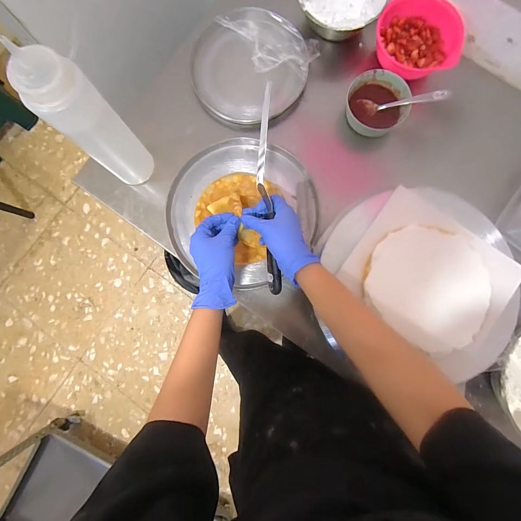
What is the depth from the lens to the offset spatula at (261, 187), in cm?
42.7
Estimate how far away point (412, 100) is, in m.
0.528
